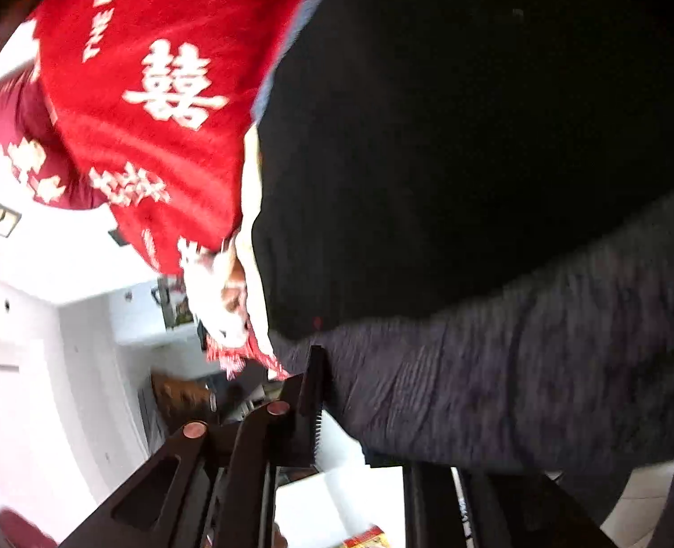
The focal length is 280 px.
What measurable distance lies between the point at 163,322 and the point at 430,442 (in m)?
3.03

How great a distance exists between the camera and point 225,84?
348 mm

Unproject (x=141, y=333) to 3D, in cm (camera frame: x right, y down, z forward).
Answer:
(-204.2, 60.6, 231.2)

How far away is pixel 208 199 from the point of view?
66.6 centimetres

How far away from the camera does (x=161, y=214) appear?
78.9 cm

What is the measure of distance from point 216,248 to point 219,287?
0.17 metres

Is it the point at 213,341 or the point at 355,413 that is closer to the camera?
the point at 355,413

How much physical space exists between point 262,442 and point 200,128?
0.55 meters

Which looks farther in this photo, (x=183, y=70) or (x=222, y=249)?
(x=222, y=249)

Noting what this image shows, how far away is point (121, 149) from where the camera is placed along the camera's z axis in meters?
0.45

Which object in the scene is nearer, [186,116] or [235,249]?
[186,116]

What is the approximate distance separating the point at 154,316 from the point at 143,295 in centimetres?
25.1

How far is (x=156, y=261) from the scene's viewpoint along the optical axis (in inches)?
43.11

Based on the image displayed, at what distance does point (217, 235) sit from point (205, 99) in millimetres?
562

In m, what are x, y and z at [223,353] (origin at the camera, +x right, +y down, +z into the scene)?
(-0.595, 0.412, 1.320)

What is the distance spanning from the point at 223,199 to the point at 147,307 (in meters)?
2.43

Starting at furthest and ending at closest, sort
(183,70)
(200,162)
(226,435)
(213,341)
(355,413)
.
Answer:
(213,341) → (200,162) → (183,70) → (355,413) → (226,435)

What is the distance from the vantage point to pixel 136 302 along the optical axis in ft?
7.54

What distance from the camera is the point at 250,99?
40.8 cm

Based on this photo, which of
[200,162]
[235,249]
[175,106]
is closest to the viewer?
[175,106]

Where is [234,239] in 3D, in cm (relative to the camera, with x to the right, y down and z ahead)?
(-32.2, -11.1, 82.3)

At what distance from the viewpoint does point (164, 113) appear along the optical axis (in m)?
0.38

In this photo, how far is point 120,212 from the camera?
71.4 centimetres
